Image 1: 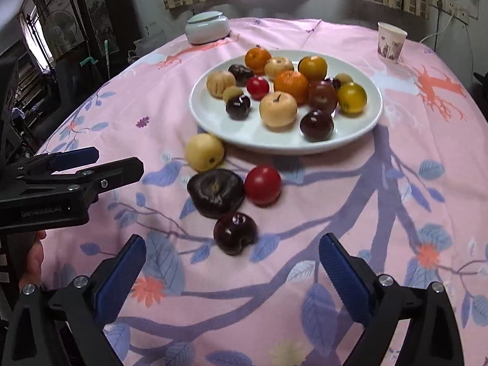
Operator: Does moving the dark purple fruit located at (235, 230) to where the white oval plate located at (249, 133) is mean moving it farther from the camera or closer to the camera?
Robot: Farther
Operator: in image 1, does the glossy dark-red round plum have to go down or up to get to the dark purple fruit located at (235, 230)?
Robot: Down
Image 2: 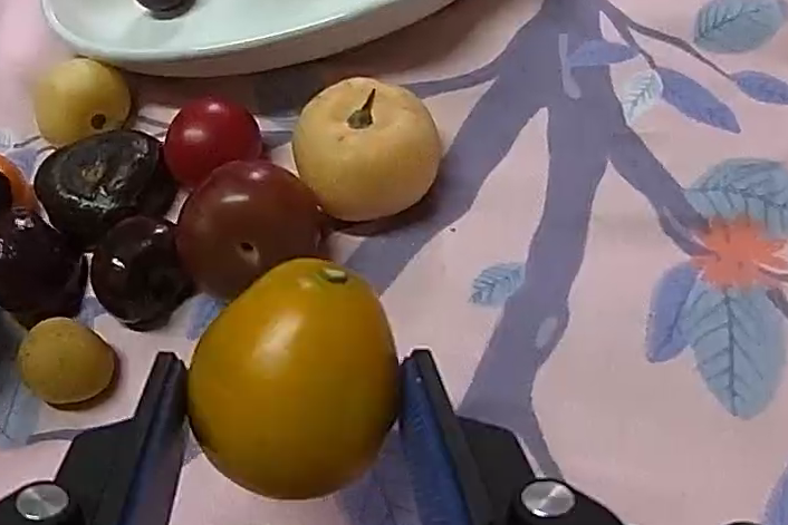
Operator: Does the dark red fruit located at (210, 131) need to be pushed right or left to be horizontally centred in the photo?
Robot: Right
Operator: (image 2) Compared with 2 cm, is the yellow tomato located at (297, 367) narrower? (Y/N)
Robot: N
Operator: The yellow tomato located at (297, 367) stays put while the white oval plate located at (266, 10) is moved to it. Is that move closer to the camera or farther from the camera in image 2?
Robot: Closer
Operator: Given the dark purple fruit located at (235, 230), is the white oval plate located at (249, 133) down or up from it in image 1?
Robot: Up
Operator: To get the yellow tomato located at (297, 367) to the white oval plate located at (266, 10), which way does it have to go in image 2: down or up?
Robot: Up
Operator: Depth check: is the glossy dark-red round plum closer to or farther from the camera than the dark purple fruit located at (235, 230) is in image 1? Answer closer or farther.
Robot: Farther
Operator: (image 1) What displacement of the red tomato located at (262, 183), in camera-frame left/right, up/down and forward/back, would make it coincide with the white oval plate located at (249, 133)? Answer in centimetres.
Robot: Left by 0.6 cm, up by 5.5 cm and forward by 6.8 cm
